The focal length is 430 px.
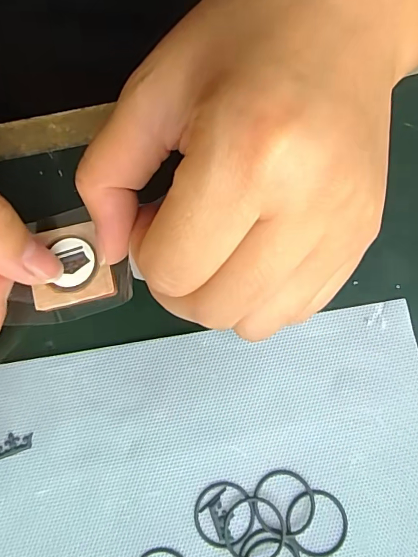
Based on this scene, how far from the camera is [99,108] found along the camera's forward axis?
0.585ft

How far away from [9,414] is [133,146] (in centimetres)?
10.3

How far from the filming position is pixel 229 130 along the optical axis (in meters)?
0.092

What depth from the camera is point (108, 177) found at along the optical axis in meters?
0.131

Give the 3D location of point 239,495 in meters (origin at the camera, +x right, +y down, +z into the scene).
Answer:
(0.011, 0.074, 0.145)

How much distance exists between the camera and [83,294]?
15.7 cm

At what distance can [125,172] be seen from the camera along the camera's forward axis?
13.1cm

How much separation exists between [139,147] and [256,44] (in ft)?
0.147

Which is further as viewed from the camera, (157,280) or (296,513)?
(296,513)

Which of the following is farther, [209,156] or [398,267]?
[398,267]

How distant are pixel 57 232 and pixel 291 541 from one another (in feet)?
0.449

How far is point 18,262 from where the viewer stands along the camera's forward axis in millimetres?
140

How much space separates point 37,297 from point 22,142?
6.7 centimetres

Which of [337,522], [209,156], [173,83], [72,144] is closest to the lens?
[209,156]

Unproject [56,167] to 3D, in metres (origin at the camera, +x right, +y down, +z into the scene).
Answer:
(-0.062, -0.045, 0.173)

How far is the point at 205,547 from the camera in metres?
0.141

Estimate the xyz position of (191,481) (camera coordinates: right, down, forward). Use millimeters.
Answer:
(-6, 71, 149)

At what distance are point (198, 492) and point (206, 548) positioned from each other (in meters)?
0.017

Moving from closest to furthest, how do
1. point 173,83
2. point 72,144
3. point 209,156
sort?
point 209,156 → point 173,83 → point 72,144

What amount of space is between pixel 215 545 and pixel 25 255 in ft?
0.379

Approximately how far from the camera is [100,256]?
14.4cm

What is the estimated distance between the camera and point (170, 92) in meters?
0.122

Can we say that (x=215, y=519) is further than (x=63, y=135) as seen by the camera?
No
